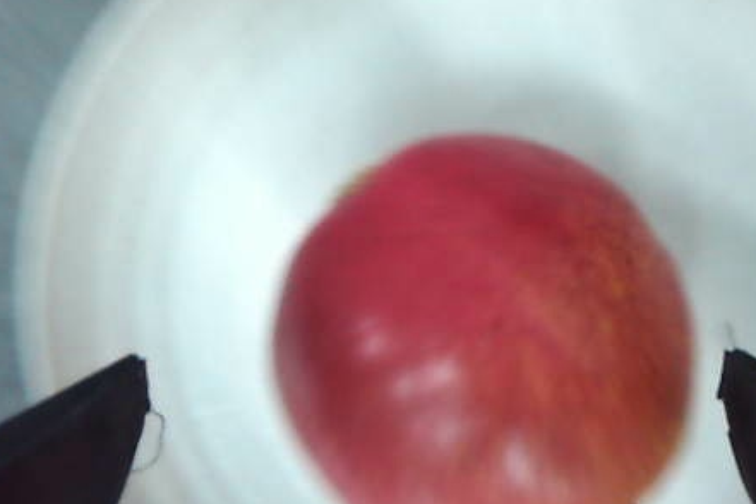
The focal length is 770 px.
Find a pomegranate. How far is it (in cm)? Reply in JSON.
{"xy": [482, 328], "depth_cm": 12.0}
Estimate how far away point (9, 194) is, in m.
0.207
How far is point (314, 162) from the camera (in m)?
0.190
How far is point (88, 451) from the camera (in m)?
0.095
